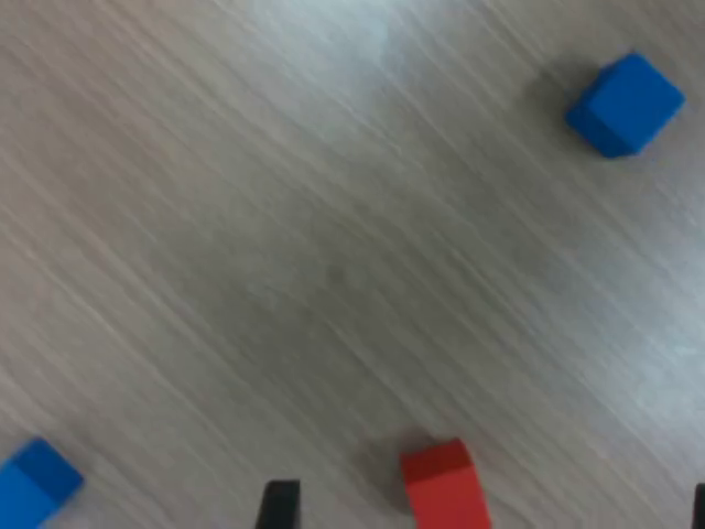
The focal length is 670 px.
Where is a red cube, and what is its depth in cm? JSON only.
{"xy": [443, 489], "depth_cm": 23.9}
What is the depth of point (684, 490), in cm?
26.8
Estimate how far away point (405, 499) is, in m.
0.266
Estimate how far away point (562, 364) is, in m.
0.263
